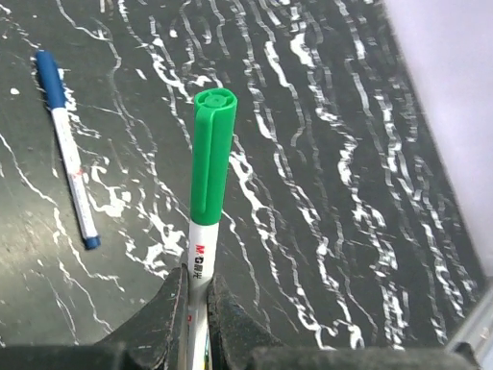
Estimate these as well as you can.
[request] Reading this photo right to left, which comes first, the blue pen near (46, 64) or the green cap near (214, 105)?
[reply] the green cap
[request] If the green cap near (214, 105) were moved to exactly where the blue pen near (46, 64) is, would it look smaller in the photo?
[reply] yes
[request] Starting at the green cap near (214, 105) and applying the offset to the blue pen near (46, 64) twice, on which side of the blue pen near (46, 64) do you land, left or right?
[reply] left
